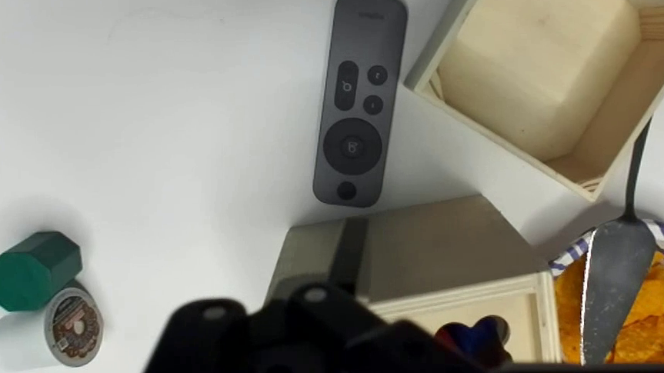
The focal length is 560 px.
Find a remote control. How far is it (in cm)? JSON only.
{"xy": [362, 99], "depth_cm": 37.1}
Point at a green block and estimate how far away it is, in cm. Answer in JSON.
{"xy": [30, 273], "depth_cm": 33.5}
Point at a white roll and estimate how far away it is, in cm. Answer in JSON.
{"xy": [41, 338], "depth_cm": 33.8}
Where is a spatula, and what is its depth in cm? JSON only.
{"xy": [617, 265], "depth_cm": 38.2}
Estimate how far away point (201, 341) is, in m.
0.099
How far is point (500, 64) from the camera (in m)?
0.380
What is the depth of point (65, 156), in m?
0.363
